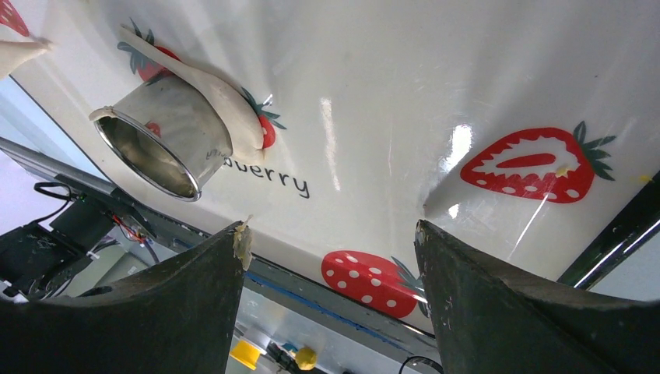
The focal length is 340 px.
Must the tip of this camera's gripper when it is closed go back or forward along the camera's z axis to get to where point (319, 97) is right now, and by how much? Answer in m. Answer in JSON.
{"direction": "back", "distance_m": 0.022}

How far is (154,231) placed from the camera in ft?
1.56

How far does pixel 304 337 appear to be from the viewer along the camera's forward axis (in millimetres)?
536

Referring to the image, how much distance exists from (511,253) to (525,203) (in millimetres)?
32

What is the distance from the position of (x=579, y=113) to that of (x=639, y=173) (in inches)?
0.97

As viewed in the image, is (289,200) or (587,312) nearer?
(587,312)

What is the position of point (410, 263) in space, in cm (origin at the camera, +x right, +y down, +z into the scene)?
(4.4, 4.2, 18.9)

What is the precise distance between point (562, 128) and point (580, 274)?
0.07 metres

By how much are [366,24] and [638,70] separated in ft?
0.21

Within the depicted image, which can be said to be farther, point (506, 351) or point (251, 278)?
point (251, 278)

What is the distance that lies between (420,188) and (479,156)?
3.2cm

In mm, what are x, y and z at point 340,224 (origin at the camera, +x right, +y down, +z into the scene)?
(4, 21, 195)

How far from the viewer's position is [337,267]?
242mm

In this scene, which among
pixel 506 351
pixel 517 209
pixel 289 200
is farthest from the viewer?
pixel 289 200

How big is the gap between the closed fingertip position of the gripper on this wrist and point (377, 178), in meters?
0.03

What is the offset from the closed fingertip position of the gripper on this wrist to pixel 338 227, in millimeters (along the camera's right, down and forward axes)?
(4, 5, 48)

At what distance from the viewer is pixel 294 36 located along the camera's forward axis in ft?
0.37

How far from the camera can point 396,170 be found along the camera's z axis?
13.7cm

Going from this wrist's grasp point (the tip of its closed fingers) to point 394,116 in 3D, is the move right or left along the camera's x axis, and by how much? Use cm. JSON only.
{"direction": "right", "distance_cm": 2.2}

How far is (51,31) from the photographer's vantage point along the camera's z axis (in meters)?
0.19

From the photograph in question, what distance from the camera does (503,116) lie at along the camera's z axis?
0.317 feet

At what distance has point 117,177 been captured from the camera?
308mm

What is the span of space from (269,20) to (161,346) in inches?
3.95

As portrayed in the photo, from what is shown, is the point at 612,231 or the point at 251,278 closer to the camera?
the point at 612,231

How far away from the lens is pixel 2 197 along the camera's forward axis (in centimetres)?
64.0

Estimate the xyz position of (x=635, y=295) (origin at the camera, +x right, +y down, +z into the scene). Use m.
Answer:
(0.115, 0.041, 0.126)

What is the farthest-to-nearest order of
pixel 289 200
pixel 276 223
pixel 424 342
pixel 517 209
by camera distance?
pixel 424 342, pixel 276 223, pixel 289 200, pixel 517 209
